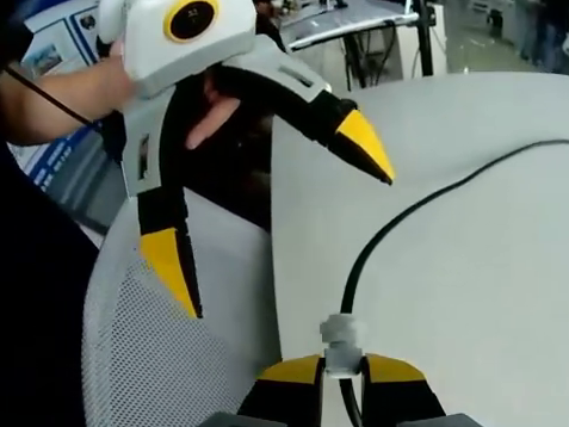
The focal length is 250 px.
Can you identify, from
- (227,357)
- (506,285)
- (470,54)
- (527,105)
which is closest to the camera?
(506,285)

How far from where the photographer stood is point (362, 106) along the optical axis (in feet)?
1.405

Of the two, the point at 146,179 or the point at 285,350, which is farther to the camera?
the point at 285,350

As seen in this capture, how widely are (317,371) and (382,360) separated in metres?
0.029

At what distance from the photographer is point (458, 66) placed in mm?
1815

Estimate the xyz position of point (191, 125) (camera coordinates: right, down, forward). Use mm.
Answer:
(-66, -61, 160)

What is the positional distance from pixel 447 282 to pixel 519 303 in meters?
0.083

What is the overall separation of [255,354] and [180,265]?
0.588ft

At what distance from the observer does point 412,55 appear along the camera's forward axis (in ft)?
4.706

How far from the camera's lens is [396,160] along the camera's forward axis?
31.7 centimetres

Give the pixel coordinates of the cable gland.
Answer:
[342,340]

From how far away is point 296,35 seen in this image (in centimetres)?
43.4

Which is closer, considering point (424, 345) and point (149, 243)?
point (149, 243)

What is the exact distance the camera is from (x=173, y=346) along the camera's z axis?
20.9 centimetres

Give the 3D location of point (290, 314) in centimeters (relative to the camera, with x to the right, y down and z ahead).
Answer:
(0.4, 10.4, 24.9)

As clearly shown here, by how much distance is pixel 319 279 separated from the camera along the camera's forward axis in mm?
260

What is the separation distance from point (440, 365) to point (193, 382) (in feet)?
0.771

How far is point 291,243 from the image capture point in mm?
303
